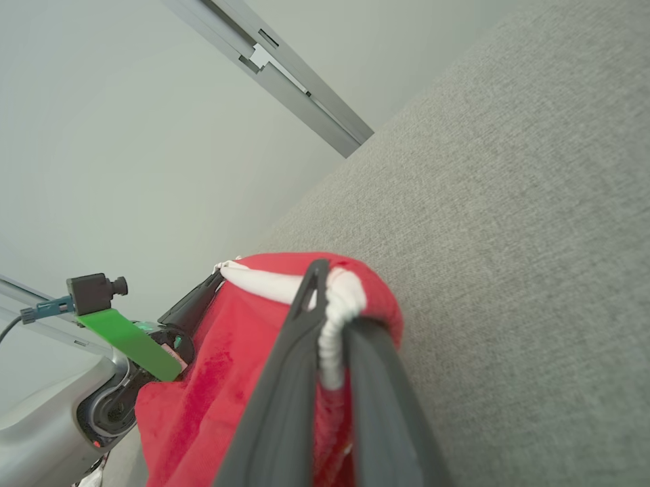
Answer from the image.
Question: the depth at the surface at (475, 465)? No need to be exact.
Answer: Roughly 0.10 m from the viewpoint.

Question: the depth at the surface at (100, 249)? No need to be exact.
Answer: Roughly 0.84 m from the viewpoint.

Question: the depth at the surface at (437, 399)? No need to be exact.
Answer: Roughly 0.12 m from the viewpoint.

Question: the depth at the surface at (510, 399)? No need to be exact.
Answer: Roughly 0.10 m from the viewpoint.

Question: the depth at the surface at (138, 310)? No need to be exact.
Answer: Roughly 1.01 m from the viewpoint.

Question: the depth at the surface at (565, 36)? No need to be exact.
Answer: Roughly 0.16 m from the viewpoint.

